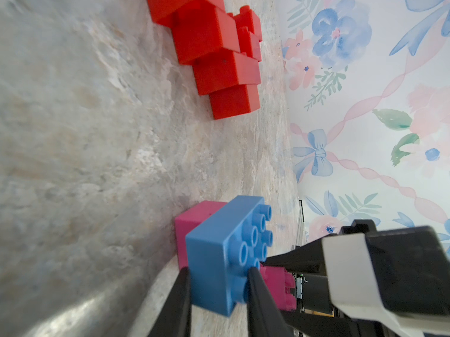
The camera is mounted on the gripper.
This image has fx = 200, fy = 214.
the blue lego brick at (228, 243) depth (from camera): 0.082 m.
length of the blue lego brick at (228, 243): 0.062 m.
